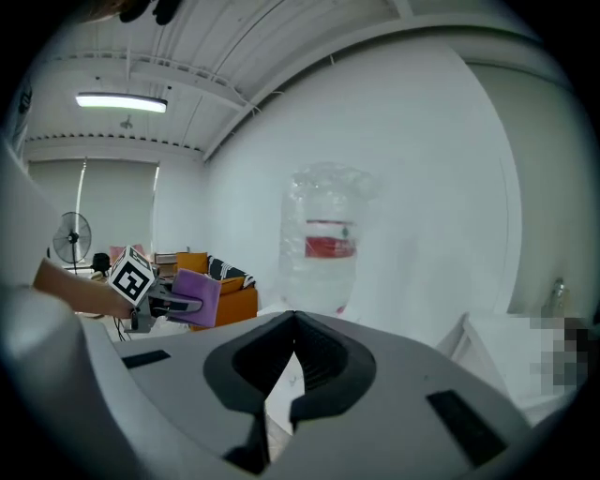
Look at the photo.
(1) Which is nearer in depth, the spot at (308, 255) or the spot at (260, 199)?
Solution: spot at (308, 255)
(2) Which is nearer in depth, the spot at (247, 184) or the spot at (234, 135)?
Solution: spot at (247, 184)
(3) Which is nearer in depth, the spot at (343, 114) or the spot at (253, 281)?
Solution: spot at (343, 114)
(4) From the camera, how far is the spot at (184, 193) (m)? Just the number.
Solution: 2.33
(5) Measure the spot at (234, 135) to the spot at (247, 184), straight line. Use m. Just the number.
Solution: 1.16
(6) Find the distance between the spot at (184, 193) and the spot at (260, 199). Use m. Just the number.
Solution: 2.24
